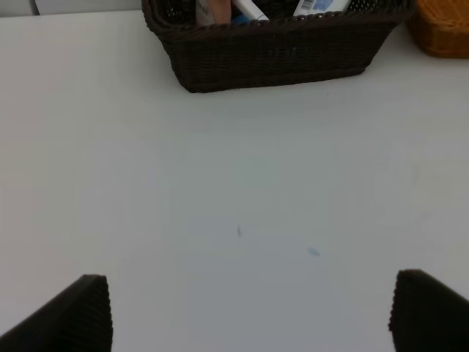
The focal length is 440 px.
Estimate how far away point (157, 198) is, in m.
0.410
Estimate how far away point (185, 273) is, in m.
0.363
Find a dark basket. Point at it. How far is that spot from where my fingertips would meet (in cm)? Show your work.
Where the fingertips would meet: pixel (250, 287), depth: about 12.4 cm
Dark basket: pixel (287, 49), depth: about 46.2 cm
Forward = object depth - fingertip depth = 46.2 - 12.4 = 33.8 cm
Right of the fingertips: about 4.7 cm
Down from the fingertips: about -16.4 cm
Straight-line distance = sqrt(forward^2 + right^2 + down^2) = sqrt(33.8^2 + 4.7^2 + (-16.4)^2) = 37.9 cm
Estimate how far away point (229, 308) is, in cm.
34.5
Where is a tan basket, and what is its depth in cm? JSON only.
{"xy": [438, 26], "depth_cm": 51.3}
